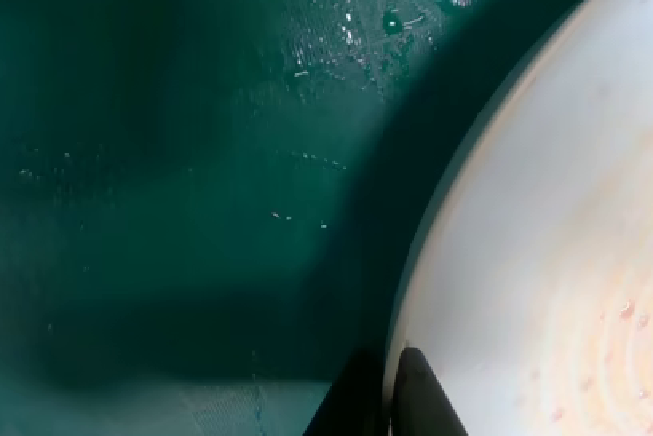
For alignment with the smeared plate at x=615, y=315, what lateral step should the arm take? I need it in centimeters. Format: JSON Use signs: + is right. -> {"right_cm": 4.9}
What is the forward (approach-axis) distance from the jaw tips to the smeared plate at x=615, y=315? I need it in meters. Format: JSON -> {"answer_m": 0.014}
